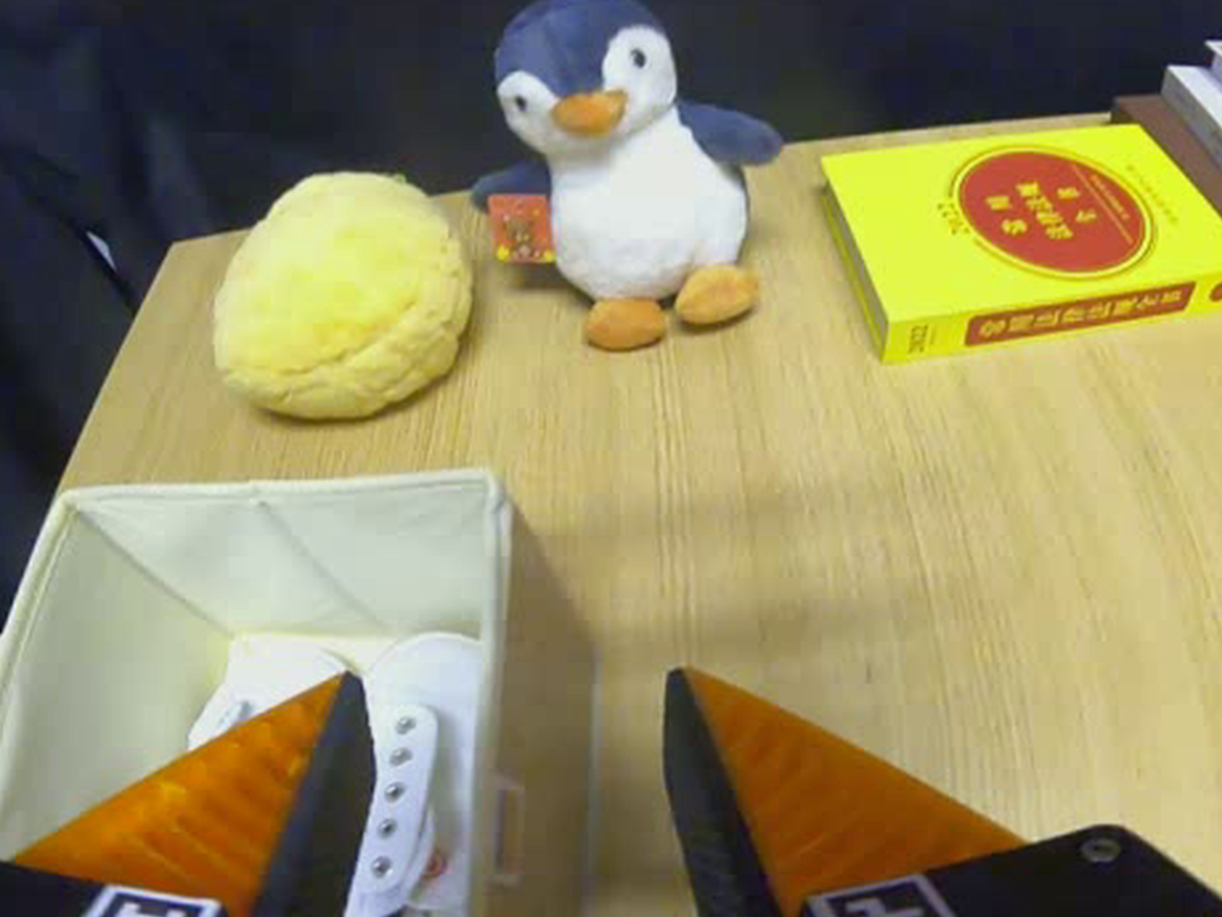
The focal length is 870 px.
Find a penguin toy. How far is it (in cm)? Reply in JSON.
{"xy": [626, 176], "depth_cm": 47.7}
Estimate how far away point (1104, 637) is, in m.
0.315
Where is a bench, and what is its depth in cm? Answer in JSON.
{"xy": [1069, 597], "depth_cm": 33.7}
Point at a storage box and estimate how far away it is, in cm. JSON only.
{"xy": [271, 618], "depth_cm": 39.5}
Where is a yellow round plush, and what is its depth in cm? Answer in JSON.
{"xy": [345, 292], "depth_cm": 46.9}
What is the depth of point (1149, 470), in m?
0.369
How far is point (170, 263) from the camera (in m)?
0.782
